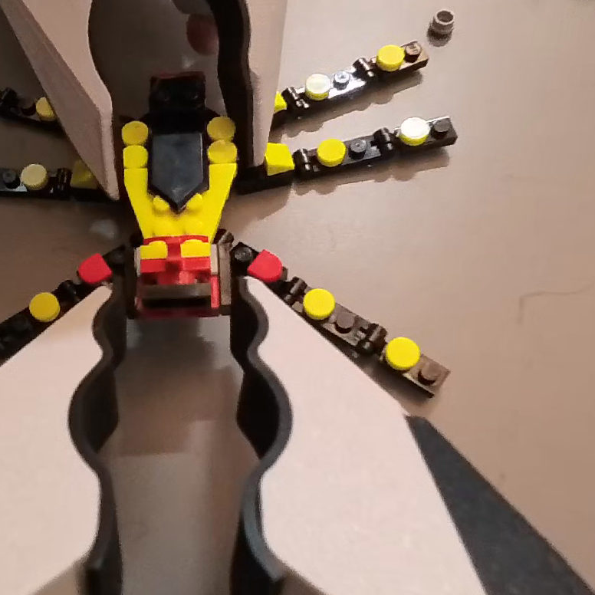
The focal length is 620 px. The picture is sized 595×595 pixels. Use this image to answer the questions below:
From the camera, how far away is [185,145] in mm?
166

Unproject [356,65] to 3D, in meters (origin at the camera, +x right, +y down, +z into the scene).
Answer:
(0.015, -0.071, 0.204)

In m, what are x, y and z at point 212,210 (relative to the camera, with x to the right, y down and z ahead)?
(-0.024, -0.022, 0.162)

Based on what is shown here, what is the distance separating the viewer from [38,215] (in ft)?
0.584

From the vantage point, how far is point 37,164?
0.186 metres

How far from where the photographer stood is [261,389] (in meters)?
0.104

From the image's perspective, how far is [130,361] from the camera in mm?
162

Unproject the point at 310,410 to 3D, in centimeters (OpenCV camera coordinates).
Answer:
(0.1, 1.8, 9.5)

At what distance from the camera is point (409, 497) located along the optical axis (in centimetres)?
8.2

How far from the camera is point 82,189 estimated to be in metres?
0.176

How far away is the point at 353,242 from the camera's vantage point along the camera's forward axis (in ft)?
0.604

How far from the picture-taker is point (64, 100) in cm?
15.1
